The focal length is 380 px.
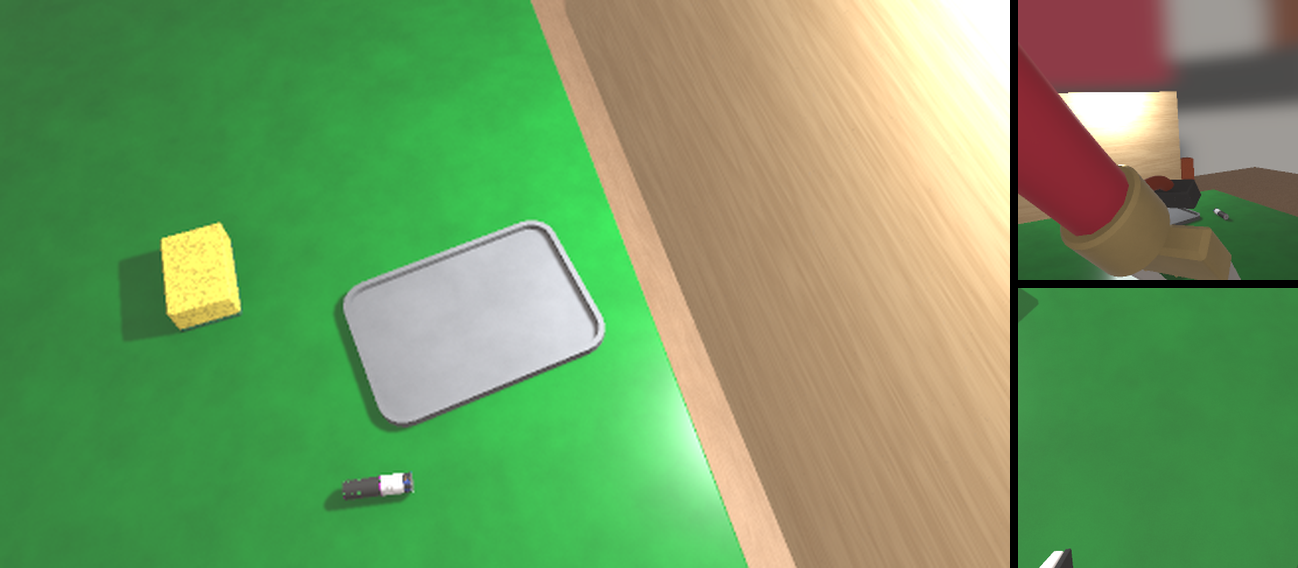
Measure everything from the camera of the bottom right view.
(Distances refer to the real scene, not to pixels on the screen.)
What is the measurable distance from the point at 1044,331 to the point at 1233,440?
157mm

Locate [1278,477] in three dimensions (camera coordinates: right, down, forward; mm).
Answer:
(74, 31, 231)

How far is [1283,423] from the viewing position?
0.250 metres

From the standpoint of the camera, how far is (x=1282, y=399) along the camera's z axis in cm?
26.0

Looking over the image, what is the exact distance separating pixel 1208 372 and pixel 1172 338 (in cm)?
4.0

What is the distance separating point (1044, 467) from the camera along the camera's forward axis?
234mm

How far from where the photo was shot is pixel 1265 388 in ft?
0.868

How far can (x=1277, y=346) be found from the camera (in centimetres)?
28.3

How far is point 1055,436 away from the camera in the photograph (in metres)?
0.244

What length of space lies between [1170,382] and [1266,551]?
0.126 meters

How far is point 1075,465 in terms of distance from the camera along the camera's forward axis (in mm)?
235

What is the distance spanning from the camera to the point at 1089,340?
11.14 inches

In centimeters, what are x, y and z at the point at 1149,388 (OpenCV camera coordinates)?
(-0.6, -2.7, 26.3)

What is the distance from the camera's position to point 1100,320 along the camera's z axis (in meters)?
0.293

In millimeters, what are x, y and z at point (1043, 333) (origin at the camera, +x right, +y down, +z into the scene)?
(-81, -68, 285)
